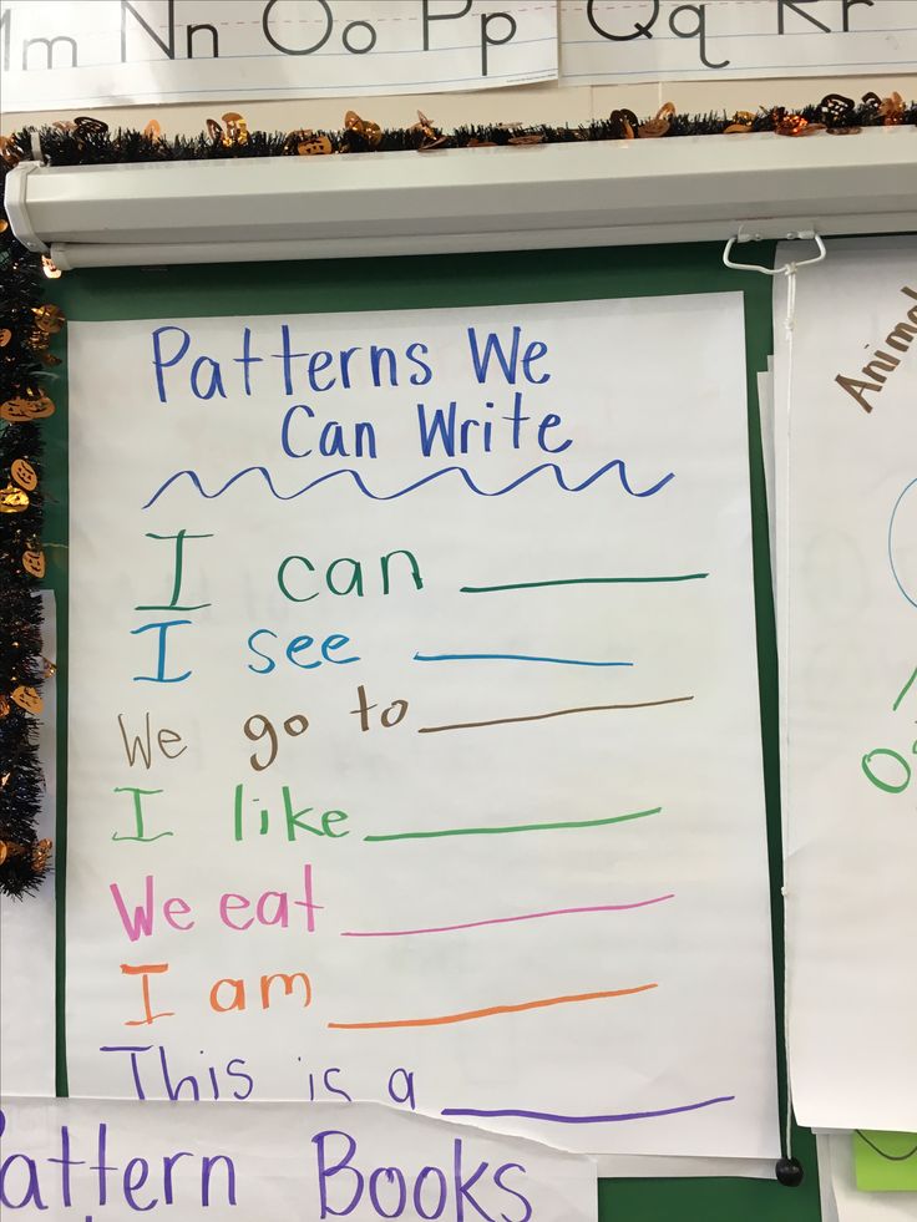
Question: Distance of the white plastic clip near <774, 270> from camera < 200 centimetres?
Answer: yes

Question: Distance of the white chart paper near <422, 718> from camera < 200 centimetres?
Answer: yes

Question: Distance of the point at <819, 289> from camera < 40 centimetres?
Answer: no

